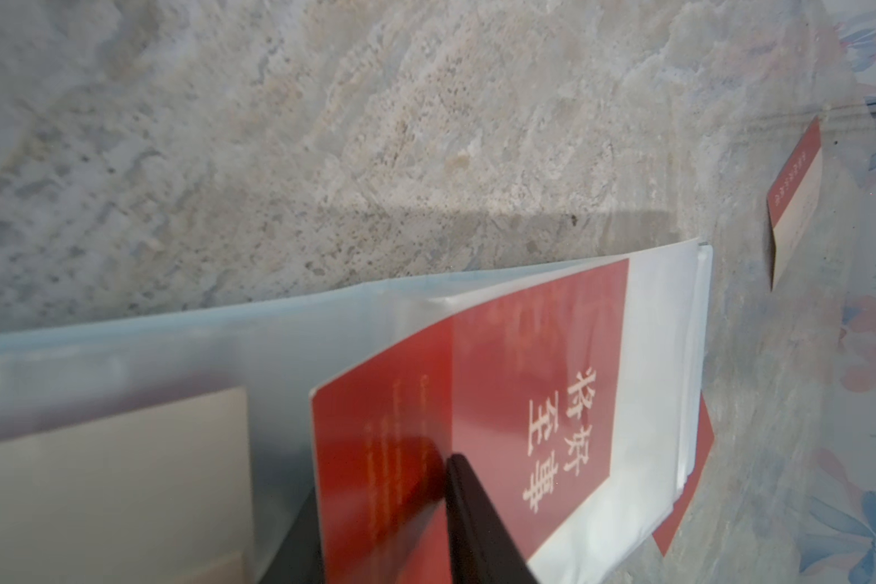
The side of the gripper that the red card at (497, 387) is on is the right.
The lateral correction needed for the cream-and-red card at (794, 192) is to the right.
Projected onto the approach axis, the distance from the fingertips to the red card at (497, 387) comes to 1.7cm.
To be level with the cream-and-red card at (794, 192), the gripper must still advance 25.4cm.
